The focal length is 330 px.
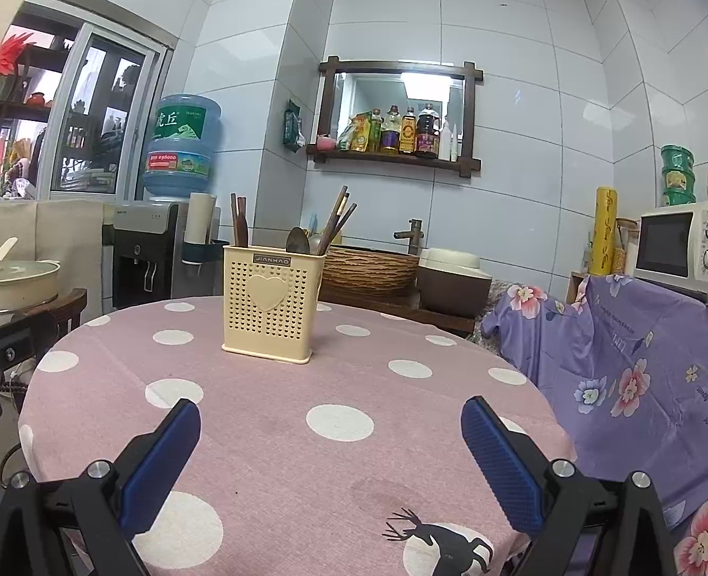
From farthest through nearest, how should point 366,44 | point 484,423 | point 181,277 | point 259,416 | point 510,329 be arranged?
point 366,44
point 181,277
point 510,329
point 259,416
point 484,423

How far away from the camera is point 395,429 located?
312 millimetres

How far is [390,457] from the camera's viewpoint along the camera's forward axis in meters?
0.264

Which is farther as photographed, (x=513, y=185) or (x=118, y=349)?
(x=513, y=185)

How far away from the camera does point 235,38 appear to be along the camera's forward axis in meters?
1.055

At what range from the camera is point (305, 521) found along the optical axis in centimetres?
17.6

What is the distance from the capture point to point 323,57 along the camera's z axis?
4.495 feet

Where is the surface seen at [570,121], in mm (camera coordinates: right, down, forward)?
(1022, -788, 1129)

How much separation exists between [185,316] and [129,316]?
0.116 meters

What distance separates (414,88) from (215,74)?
0.896m

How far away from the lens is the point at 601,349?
81.8cm

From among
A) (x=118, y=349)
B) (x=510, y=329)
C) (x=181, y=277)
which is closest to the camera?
(x=118, y=349)

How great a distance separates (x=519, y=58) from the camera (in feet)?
3.733

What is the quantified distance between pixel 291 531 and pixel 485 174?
1.430 m

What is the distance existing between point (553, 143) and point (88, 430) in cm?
169.9

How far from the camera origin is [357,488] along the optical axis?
0.219 m

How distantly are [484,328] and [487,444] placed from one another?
0.884 metres

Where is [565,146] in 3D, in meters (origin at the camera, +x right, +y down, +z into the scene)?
(0.974, -0.655, 1.157)

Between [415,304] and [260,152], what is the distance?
30.32 inches

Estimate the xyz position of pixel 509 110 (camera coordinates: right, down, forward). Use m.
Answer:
(0.717, -0.809, 1.205)

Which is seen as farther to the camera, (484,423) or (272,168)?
(272,168)

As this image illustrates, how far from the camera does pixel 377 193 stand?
1.408m
